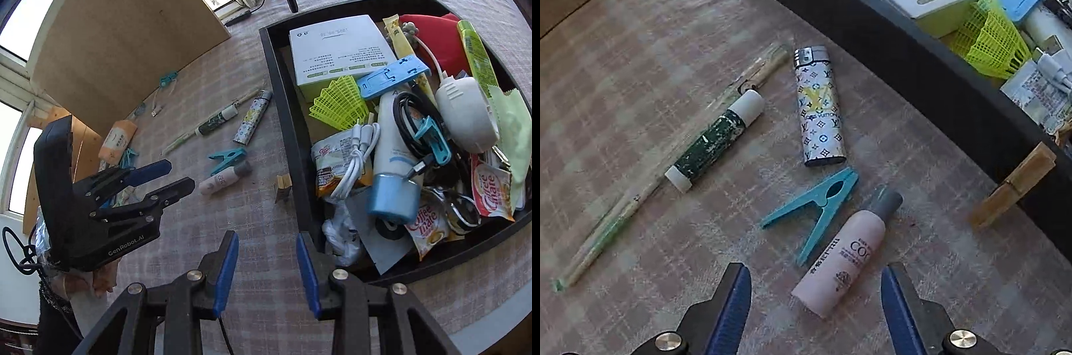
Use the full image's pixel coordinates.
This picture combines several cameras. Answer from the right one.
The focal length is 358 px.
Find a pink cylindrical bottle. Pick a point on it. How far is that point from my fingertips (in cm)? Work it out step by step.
Where the fingertips would meet: pixel (817, 270), depth ≈ 13.1 cm
Pink cylindrical bottle: pixel (844, 255), depth ≈ 16.1 cm
Ahead = object depth - fingertip depth = 16.1 - 13.1 = 3.0 cm
Right of the fingertips ≈ 1.2 cm
Down from the fingertips ≈ 0.1 cm
Total distance = √(ahead² + right² + down²) = √(3.0² + 1.2² + 0.1²) = 3.2 cm
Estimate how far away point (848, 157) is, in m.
0.20
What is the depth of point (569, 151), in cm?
19.7
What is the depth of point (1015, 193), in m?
0.15
